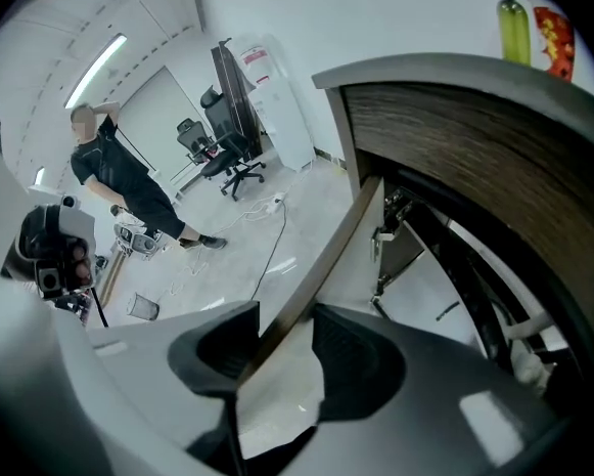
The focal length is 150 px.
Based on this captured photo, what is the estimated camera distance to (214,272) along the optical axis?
3.561 feet

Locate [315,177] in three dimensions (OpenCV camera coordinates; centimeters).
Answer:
(16.9, -53.7, 130.4)

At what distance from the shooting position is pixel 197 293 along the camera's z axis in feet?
3.351

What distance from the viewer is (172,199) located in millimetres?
2362

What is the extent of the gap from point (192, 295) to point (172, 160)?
3.399 meters

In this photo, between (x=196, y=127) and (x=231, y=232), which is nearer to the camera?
(x=231, y=232)

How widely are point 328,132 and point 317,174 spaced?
382 mm

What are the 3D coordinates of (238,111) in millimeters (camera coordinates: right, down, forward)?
(-794, -1763, 1641)

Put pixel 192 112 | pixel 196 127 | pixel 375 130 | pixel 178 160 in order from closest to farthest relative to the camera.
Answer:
pixel 375 130
pixel 196 127
pixel 192 112
pixel 178 160

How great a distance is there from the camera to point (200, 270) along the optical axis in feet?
3.783

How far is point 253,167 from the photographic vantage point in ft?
5.707

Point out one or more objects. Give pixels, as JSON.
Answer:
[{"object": "hinge", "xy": [389, 238]}]

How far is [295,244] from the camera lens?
3.207 ft

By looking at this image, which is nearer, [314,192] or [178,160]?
[314,192]

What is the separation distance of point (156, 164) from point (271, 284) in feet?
12.986

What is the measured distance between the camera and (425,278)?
426 mm

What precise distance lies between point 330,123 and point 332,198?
554 millimetres

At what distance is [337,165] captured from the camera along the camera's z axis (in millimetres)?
1211
